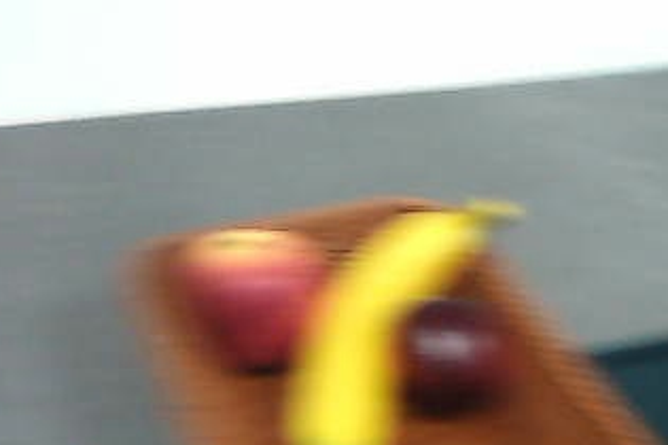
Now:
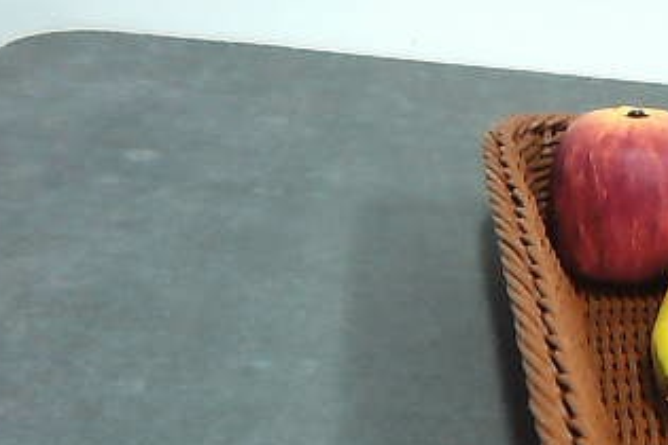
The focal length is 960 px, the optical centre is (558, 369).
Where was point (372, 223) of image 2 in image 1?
[45, 341]
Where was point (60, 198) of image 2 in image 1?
out of view
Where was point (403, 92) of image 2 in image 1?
[37, 169]
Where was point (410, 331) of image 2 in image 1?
out of view
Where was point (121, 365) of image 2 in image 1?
out of view
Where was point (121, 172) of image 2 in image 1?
out of view
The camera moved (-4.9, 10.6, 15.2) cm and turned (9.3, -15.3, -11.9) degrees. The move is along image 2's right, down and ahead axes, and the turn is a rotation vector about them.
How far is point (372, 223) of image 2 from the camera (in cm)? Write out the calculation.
Match in image 1: (45, 341)
Lens distortion: small
Without the rotation = (45, 341) rotated by (-9.3, 15.3, 11.9) degrees = (338, 422)
Disparity in y = 422 - 223 = 199 px
Pixels from centre = 422 - 369 = 53 px
Depth = (focal length * move down - pixels from centre * move ahead) / disparity = (960 * 10.6 - 53 * 15.2) / 199 = (10176 - 805.6) / 199 = 9370.4 / 199 = 47.1 cm
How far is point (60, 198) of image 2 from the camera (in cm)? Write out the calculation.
Match in image 1: out of view, so can't triangulate
Depth by eye ~ 45.5 cm
